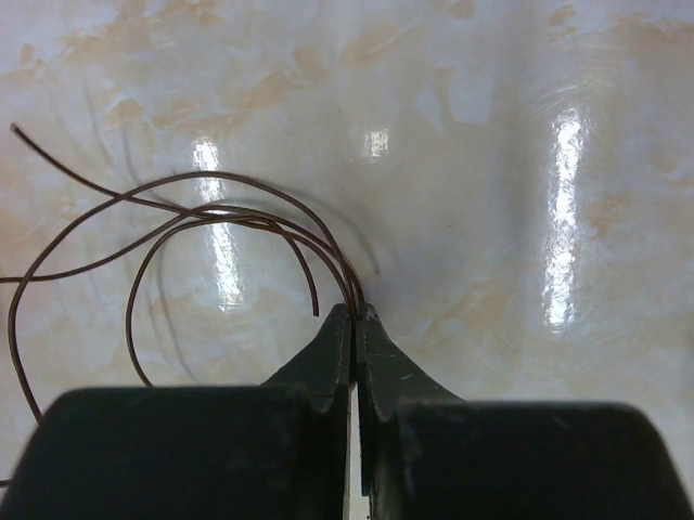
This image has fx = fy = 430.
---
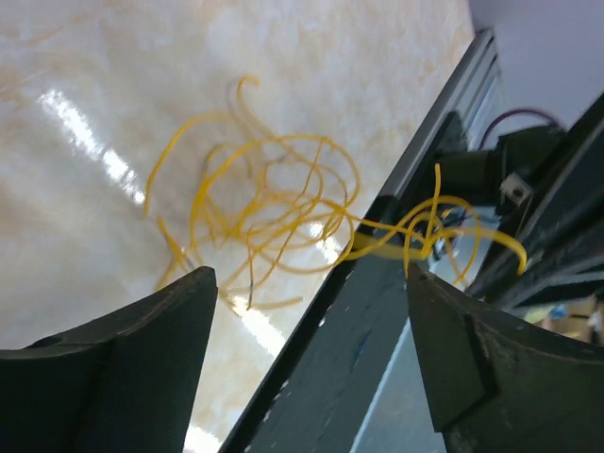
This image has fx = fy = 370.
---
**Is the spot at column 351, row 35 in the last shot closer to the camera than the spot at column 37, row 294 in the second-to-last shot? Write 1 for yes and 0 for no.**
0

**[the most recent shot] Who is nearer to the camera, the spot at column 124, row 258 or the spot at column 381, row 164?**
the spot at column 124, row 258

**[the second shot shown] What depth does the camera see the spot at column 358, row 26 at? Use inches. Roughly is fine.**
approx. 12 inches

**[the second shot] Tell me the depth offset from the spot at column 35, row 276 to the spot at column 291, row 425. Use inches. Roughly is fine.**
approx. 5 inches

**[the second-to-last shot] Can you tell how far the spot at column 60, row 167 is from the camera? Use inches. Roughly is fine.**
approx. 6 inches

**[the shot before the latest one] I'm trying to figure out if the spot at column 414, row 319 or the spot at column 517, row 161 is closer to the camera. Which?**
the spot at column 517, row 161

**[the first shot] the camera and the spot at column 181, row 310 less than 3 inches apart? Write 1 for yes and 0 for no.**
0

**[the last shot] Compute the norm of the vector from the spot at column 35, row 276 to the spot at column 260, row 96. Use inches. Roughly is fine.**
approx. 6 inches

